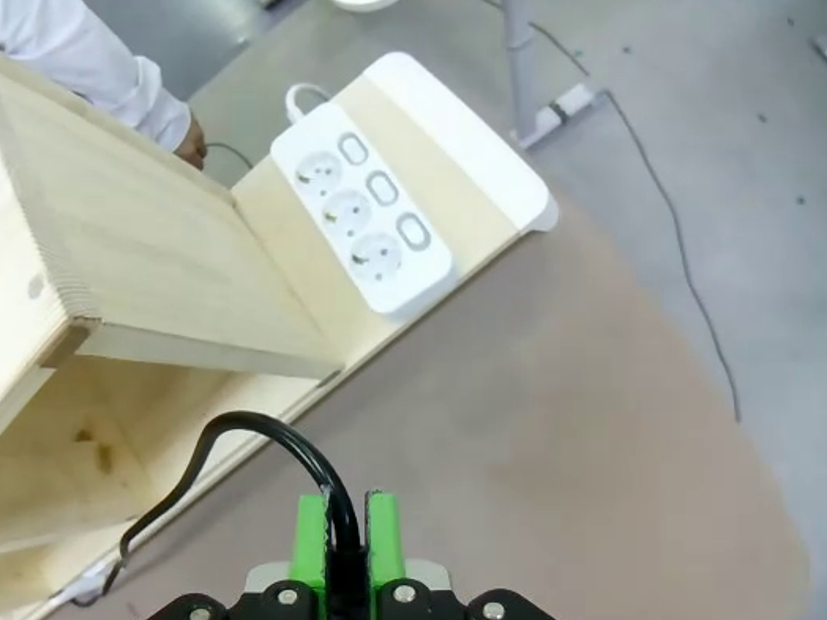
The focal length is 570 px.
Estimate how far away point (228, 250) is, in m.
0.378
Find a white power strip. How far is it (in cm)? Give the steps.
Position in the image: (387, 245)
Opposite edges: (326, 239), (402, 185)
Span in the image = sqrt((402 - 326)^2 + (239 - 185)^2) = 93 px
Real span ≈ 6.8 cm
Distance from the camera = focal length * real span / span in the image = 570 * 6.8 / 93 = 41.7 cm
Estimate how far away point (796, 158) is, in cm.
110.1
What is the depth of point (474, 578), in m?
0.450
